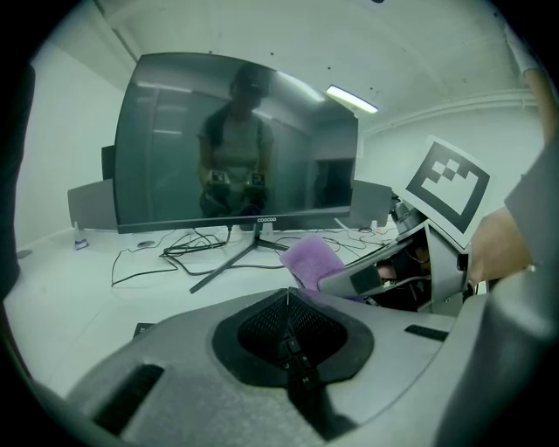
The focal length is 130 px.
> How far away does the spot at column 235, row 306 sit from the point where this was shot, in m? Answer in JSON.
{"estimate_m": 0.074}
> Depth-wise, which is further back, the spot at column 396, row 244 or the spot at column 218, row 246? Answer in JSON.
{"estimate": "spot at column 218, row 246"}
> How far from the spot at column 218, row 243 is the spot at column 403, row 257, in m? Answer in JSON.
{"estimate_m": 0.437}
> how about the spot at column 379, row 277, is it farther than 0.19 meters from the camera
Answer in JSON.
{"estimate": false}
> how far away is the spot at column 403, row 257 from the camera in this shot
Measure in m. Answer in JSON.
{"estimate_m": 0.078}
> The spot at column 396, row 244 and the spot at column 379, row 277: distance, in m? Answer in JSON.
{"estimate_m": 0.028}
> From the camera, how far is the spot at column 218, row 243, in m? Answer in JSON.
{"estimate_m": 0.395}
